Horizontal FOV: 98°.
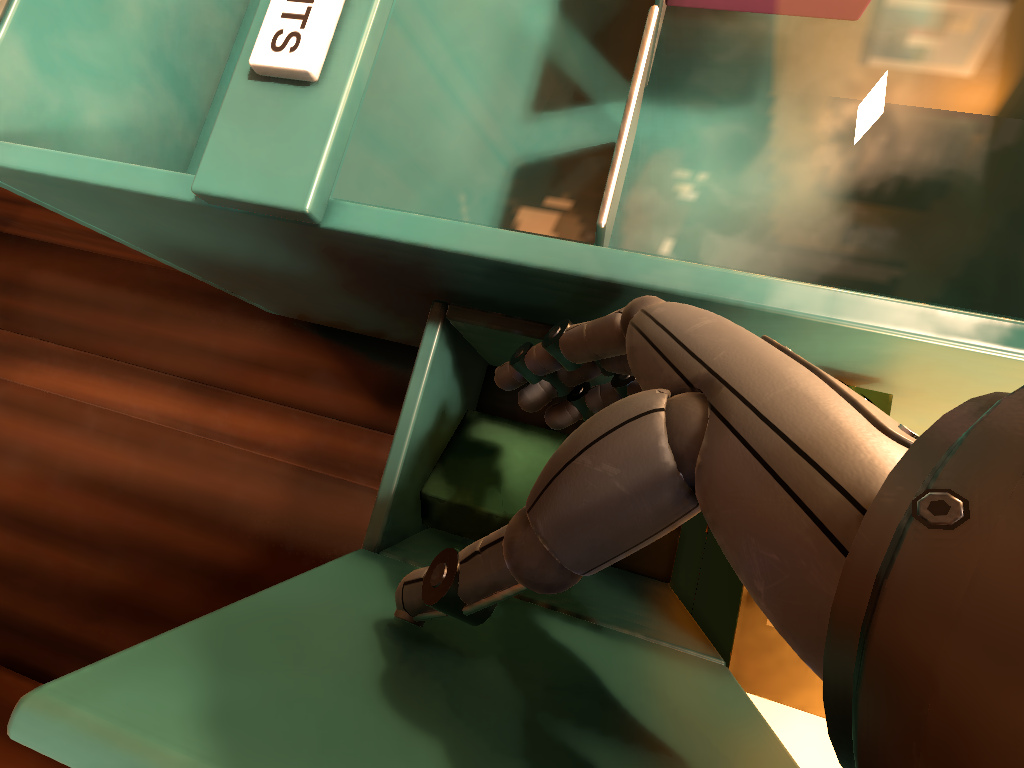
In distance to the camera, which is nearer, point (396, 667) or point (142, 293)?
point (396, 667)

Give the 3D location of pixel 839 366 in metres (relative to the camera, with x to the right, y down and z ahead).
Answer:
(0.125, -0.007, 0.171)

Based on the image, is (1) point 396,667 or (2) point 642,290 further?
(2) point 642,290

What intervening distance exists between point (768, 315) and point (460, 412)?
170 mm

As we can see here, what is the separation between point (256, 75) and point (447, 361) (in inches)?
5.25

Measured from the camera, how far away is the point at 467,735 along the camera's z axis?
0.09 meters

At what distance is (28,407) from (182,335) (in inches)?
7.23

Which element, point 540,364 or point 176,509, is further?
point 176,509

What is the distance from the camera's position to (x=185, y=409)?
0.43m

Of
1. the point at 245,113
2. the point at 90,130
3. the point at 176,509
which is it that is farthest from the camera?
the point at 176,509

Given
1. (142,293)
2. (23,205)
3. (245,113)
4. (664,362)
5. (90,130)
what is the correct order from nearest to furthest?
1. (664,362)
2. (245,113)
3. (90,130)
4. (23,205)
5. (142,293)

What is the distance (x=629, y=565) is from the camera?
10.60 inches

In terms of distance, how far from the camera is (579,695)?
0.12 meters

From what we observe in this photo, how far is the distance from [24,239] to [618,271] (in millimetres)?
689

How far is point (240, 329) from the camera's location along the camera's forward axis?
0.44 meters

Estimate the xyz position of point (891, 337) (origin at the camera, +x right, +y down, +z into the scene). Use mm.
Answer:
(114, -14, 135)

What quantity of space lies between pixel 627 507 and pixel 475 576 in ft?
0.14

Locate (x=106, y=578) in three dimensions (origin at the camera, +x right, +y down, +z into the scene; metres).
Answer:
(-0.382, 0.183, 0.422)

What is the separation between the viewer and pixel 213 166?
0.539 ft

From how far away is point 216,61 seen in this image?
307 mm

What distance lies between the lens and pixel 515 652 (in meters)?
0.13

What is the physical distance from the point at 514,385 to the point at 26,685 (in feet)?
1.66

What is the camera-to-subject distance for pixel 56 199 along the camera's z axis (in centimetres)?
22.2
